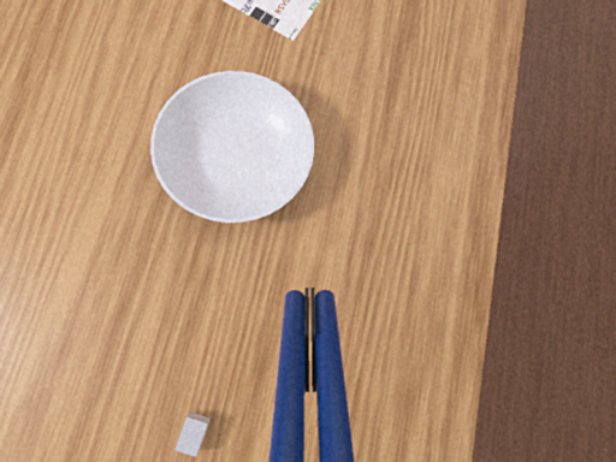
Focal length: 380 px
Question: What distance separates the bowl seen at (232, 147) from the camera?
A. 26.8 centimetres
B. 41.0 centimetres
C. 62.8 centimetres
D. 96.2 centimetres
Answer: B

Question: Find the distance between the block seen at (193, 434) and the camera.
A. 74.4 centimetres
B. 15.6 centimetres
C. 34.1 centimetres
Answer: C

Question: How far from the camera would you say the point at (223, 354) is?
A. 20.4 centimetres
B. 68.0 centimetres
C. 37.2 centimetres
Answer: C

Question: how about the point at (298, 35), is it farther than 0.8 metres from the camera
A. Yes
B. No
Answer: B

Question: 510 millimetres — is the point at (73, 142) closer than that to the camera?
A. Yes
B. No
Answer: A

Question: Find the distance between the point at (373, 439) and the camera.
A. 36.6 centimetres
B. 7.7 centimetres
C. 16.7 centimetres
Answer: A

